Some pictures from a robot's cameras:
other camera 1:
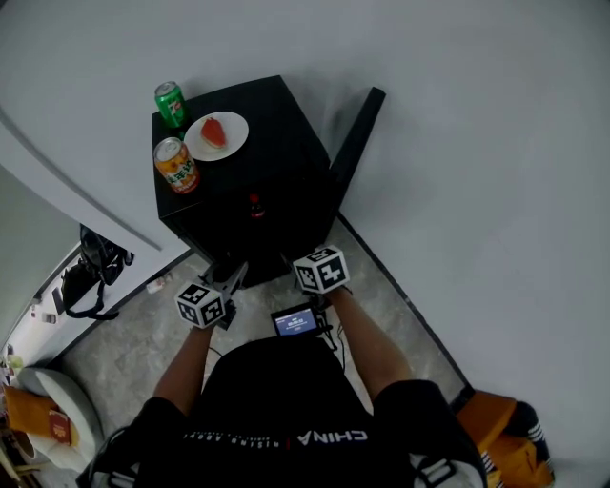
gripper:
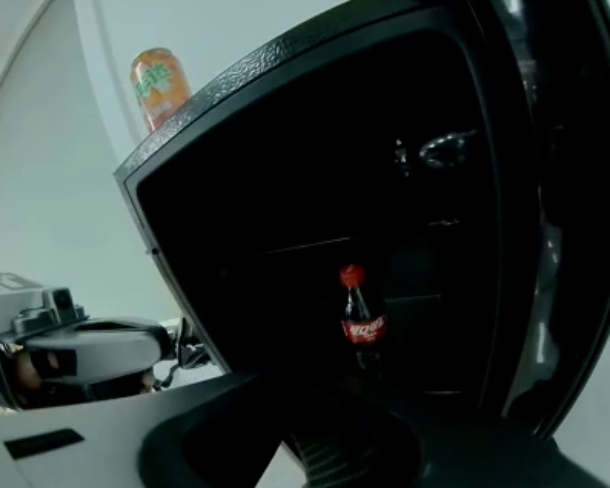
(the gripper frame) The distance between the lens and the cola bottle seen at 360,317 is 282 mm.
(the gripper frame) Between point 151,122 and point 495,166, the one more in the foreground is point 495,166.
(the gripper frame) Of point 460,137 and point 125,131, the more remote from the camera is point 125,131.
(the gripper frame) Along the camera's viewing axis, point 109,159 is 619 mm out.
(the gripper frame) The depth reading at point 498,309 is 136 mm.
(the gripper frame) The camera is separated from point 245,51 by 440 mm.
